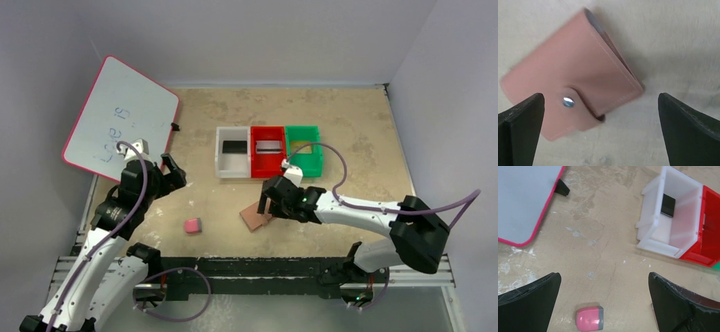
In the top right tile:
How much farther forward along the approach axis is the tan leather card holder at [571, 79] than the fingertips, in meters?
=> 0.019 m or so.
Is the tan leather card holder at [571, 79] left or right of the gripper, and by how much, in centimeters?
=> From here, 2.2 cm to the left.
